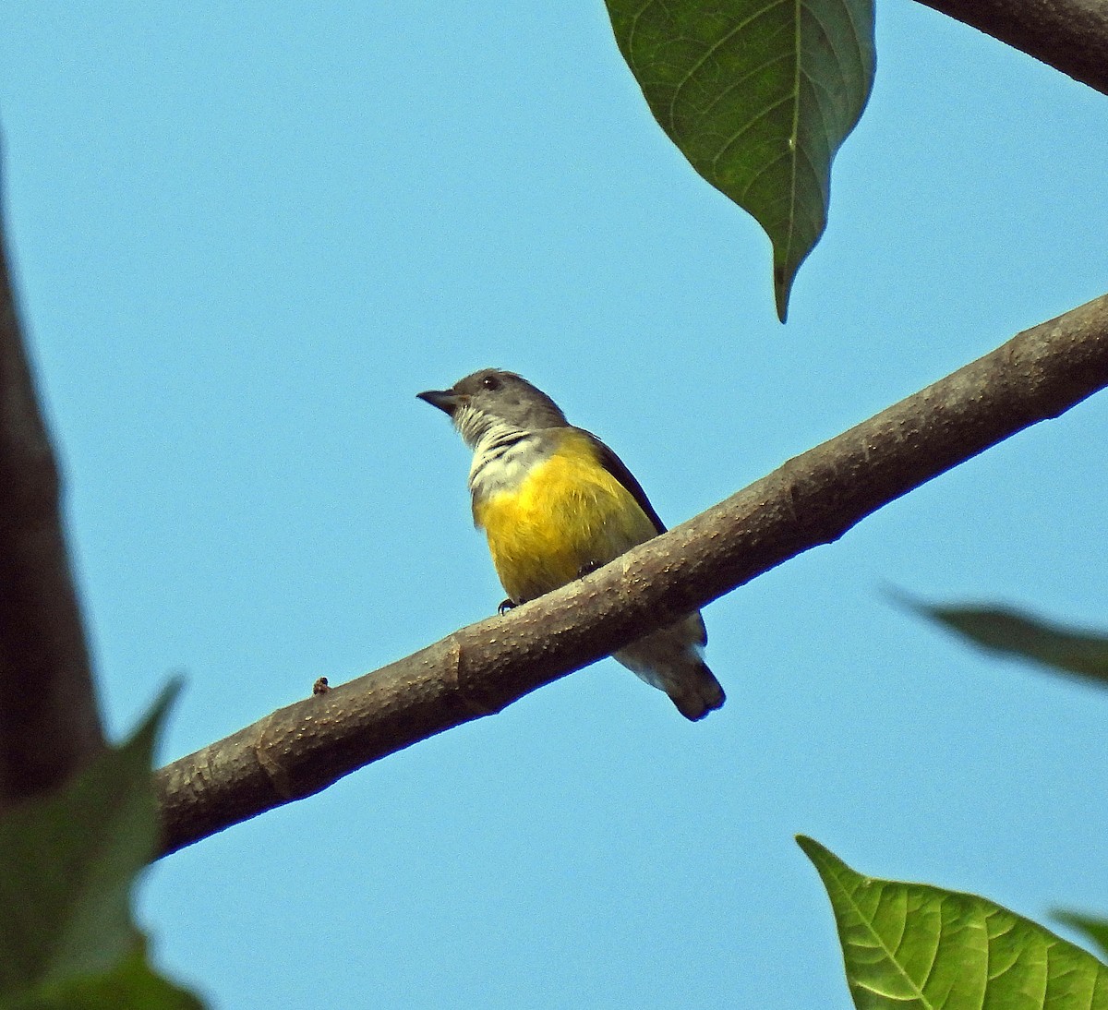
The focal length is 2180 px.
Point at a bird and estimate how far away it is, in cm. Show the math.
Pixel: (566, 517)
Edges: (463, 381), (709, 710)
Apparent span = sqrt((709 - 463)**2 + (710 - 381)**2) = 411 px
Real span ~ 8.8 cm
Depth = focal length * real span / apparent span = 2180 * 8.8 / 411 = 46.7 cm
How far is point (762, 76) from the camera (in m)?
0.247
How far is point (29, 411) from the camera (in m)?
0.205
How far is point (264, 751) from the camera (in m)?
0.285
